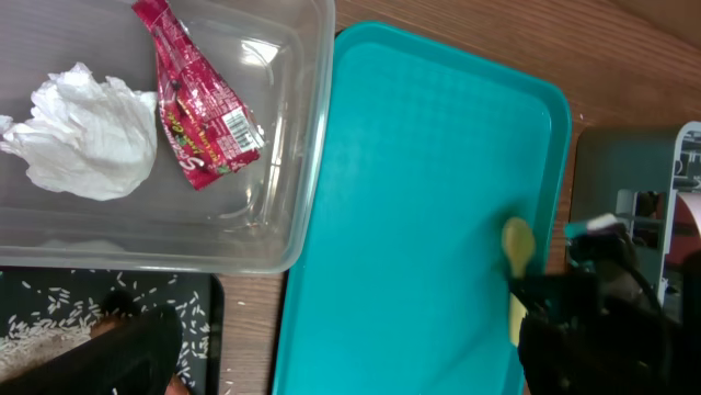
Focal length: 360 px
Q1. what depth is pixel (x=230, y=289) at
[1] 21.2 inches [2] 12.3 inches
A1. 2

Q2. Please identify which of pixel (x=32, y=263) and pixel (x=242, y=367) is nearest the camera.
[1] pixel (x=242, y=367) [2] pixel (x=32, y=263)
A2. 2

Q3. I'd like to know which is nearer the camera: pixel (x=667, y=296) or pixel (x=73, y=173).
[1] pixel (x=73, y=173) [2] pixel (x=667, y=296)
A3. 1

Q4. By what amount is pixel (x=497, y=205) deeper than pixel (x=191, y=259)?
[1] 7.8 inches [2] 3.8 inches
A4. 1

